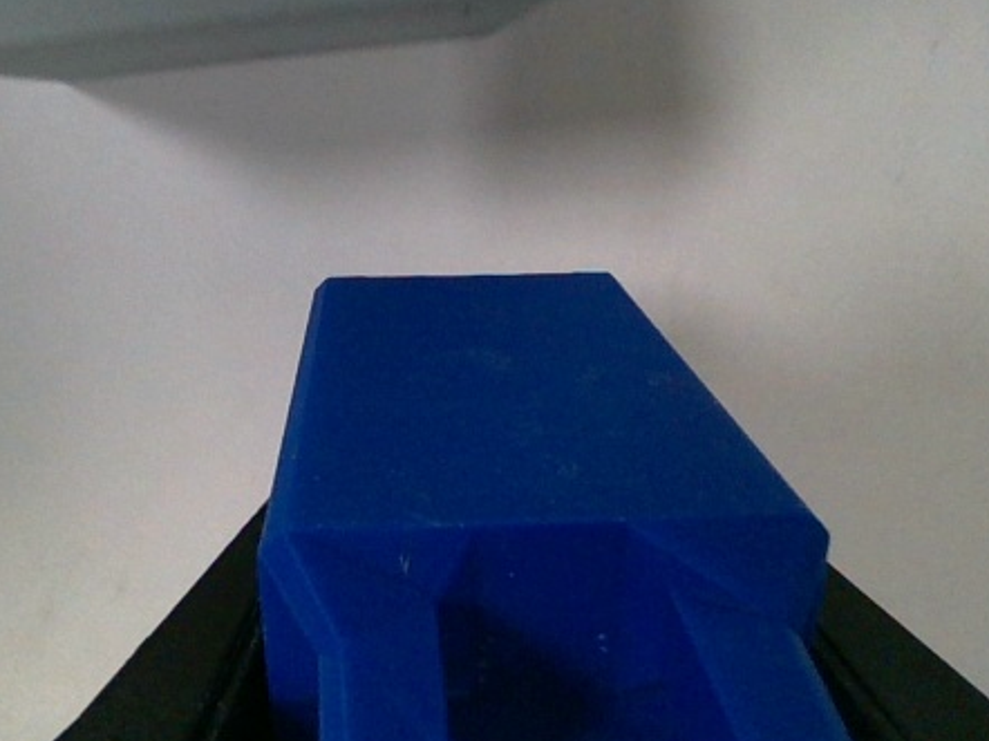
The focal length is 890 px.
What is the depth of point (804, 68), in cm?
20.7
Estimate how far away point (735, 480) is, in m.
0.076
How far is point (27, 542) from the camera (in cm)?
20.7
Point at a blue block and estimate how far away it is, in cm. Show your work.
Pixel: (542, 578)
Opposite edges: (260, 559), (824, 559)
Apparent size = 824 - 260 = 564 px
Real size: about 4.5 cm
Depth = focal length * real size / apparent size = 890 * 4.5 / 564 = 7.1 cm
